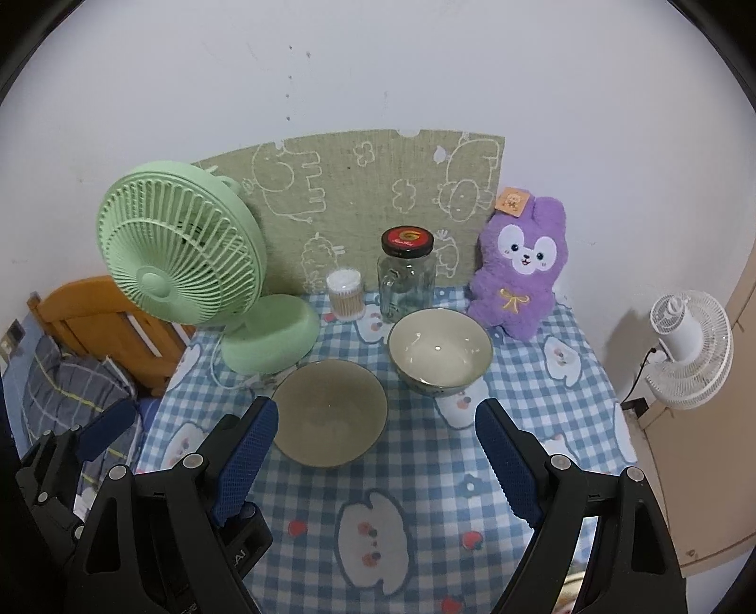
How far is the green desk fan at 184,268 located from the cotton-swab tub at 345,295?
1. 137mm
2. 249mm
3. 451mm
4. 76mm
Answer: 2
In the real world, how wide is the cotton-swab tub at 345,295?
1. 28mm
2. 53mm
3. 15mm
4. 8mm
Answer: 2
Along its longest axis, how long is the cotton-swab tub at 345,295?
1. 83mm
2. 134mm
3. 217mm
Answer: 1
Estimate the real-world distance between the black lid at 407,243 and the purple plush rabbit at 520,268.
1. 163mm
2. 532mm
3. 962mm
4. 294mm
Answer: 1
